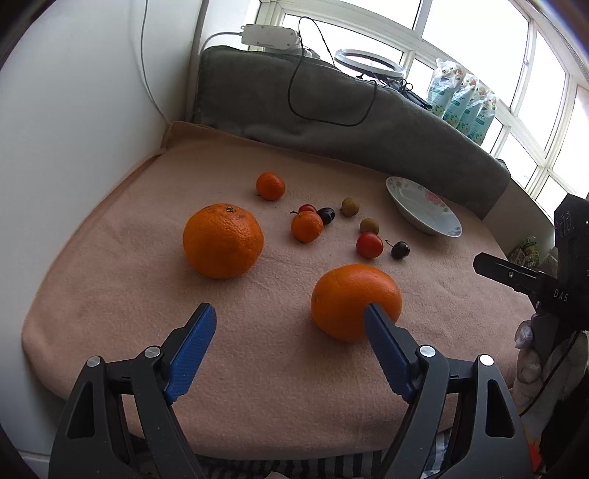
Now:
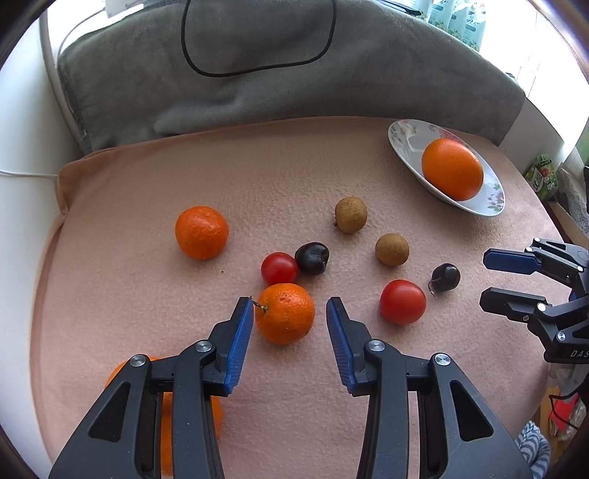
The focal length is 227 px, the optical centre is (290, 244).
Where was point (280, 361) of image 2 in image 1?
[297, 249]
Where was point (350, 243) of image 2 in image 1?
[346, 220]
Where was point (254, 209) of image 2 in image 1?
[298, 191]
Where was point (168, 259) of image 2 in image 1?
[244, 193]
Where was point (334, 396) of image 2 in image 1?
[322, 274]
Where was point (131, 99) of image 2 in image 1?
[240, 106]
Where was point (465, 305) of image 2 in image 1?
[412, 270]
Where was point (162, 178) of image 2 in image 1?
[245, 160]
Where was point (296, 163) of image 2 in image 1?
[327, 181]
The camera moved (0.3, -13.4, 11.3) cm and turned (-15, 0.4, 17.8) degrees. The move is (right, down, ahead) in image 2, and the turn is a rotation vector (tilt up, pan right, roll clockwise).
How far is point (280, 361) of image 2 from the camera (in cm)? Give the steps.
Same point in image 1: (297, 249)
Lens distortion: too large to triangulate
Depth: about 12.8 cm
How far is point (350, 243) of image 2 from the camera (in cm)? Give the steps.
Same point in image 1: (346, 220)
Lens distortion: small
With the camera's turn undone = (346, 220) rotated by (15, -0.4, -17.8) degrees = (328, 140)
Disparity in y = 140 - 243 = -103 px
Pixels from centre = 140 - 244 = -104 px
Depth = (focal length * move down - pixels from centre * move ahead) / disparity = (227 * (-13.4) - (-104) * 11.3) / (-103) = (-3041.8 - (-1175.2)) / (-103) = -1866.6 / (-103) = 18.1 cm
